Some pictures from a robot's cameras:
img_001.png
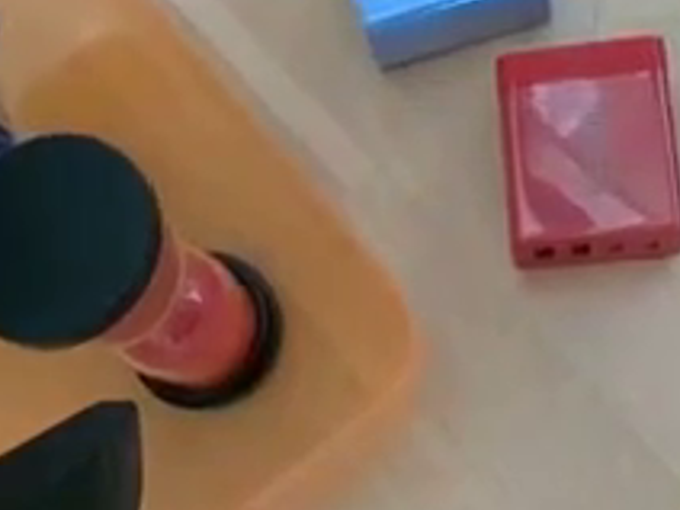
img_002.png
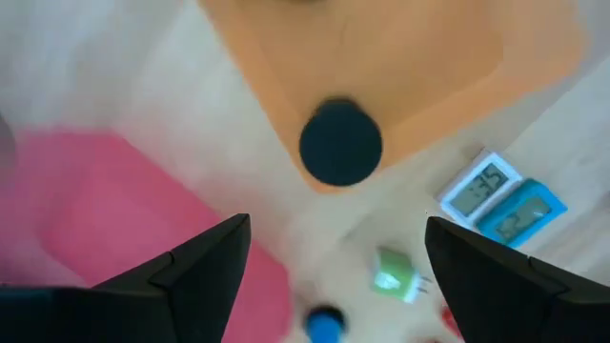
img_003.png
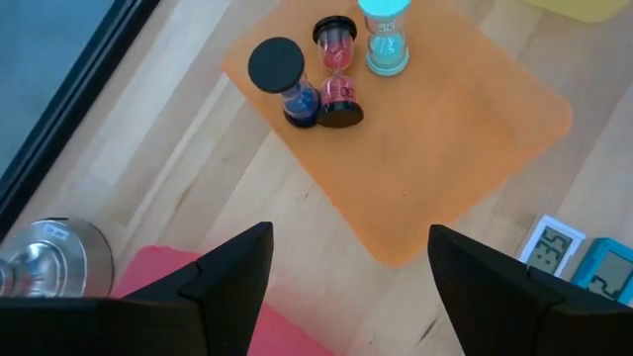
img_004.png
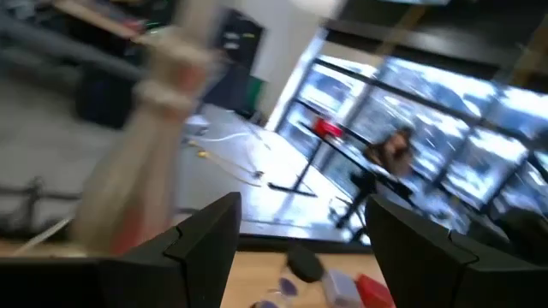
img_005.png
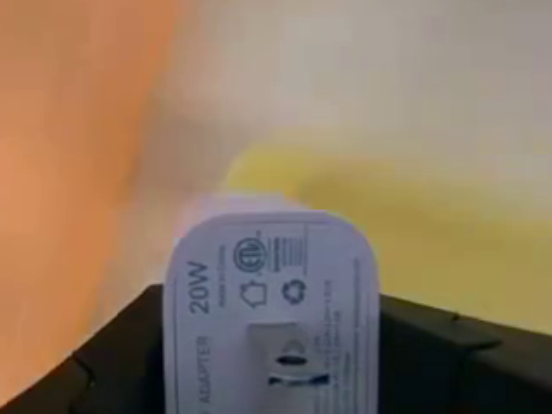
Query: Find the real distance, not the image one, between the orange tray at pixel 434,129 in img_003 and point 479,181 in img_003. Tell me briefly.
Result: It comes to 6.6 cm.
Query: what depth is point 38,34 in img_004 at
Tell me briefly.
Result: It's roughly 207.7 cm from the lens.
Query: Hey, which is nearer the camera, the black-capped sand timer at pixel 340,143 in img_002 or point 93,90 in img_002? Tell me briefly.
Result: the black-capped sand timer at pixel 340,143 in img_002
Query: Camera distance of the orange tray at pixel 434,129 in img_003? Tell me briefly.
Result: Maybe 31.9 cm.
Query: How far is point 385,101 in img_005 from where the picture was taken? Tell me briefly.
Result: 22.7 cm.
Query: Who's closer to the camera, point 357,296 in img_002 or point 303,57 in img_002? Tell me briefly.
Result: Point 303,57 in img_002, I think.
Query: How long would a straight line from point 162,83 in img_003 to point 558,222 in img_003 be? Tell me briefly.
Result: Looks like 44.7 cm.
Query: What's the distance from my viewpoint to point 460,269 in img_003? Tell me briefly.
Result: The camera is 8.4 cm from point 460,269 in img_003.
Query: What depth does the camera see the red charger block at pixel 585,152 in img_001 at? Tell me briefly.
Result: Depth: 27.5 cm.
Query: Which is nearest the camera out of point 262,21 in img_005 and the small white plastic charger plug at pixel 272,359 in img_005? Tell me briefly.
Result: The small white plastic charger plug at pixel 272,359 in img_005.
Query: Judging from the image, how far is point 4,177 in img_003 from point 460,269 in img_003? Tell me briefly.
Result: About 54.1 cm apart.
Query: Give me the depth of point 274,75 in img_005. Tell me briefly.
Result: Point 274,75 in img_005 sits about 23.7 cm away.
